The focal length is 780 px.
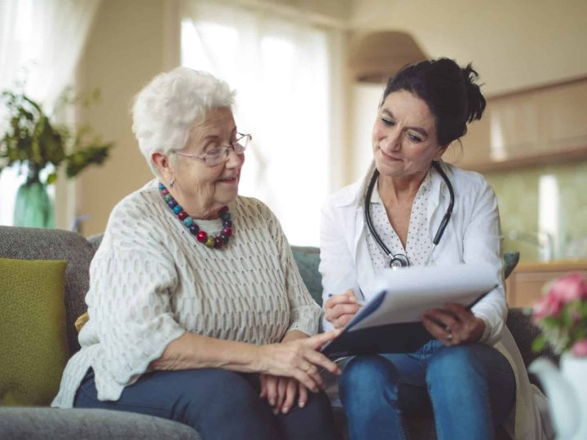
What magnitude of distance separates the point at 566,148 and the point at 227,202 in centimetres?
358

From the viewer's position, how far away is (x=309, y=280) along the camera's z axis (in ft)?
8.20

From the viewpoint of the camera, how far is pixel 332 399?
2.11 meters

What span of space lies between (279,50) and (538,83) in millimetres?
2013

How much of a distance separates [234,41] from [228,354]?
4.47 m

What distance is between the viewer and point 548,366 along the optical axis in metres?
1.09

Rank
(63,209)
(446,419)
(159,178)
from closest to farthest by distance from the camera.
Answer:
(446,419), (159,178), (63,209)

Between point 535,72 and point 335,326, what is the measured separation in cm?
408

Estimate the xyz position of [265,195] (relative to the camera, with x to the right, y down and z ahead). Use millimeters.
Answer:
(-212, -188, 5883)

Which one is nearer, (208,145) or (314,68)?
(208,145)

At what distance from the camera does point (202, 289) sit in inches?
69.8

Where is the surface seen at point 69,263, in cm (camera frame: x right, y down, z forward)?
(-63, 12, 219)

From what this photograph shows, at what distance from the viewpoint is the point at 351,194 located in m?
2.12

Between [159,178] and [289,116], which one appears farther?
[289,116]

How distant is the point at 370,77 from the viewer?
4.82m

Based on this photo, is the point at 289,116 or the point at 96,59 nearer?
the point at 96,59

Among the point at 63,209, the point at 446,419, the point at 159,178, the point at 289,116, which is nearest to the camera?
the point at 446,419

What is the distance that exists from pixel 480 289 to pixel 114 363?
772 millimetres

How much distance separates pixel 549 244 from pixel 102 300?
4095 millimetres

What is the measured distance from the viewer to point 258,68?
5.87m

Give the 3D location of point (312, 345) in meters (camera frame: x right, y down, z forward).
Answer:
(0.04, 0.27, 1.66)

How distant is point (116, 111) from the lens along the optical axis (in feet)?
16.5

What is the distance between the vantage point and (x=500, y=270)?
1973 mm
